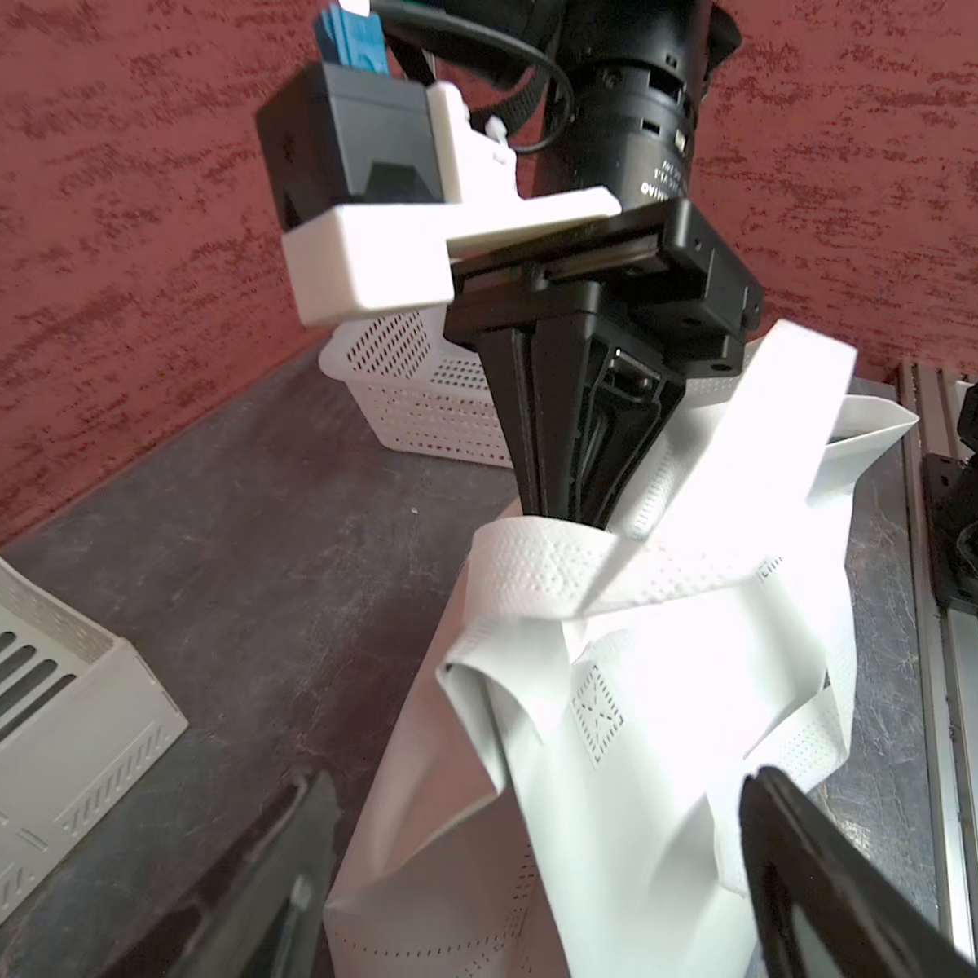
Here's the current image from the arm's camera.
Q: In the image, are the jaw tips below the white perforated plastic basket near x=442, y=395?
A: Yes.
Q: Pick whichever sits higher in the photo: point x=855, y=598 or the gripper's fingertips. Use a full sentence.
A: Point x=855, y=598 is higher in the photo.
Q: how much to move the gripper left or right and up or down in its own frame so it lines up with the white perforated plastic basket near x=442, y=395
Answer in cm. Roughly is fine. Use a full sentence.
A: In the gripper's frame, pointing the fingers straight at the white perforated plastic basket near x=442, y=395 calls for a shift of 8 centimetres left and 6 centimetres down.
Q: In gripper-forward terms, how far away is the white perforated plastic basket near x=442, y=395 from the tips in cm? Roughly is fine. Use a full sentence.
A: Moving straight along its axis, the tool tip reaches the level of the white perforated plastic basket near x=442, y=395 after 39 centimetres.
